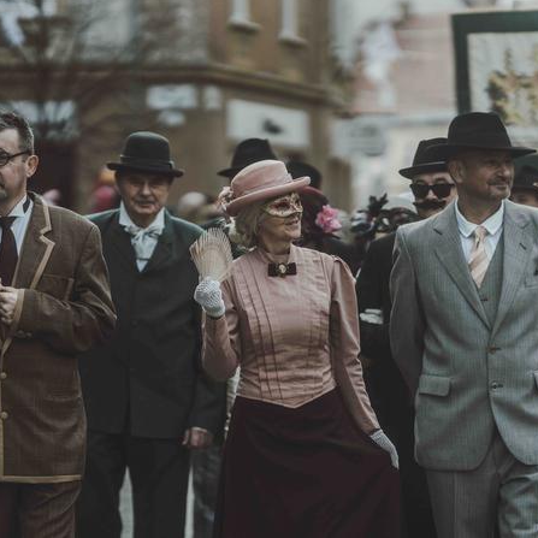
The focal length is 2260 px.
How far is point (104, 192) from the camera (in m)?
17.342
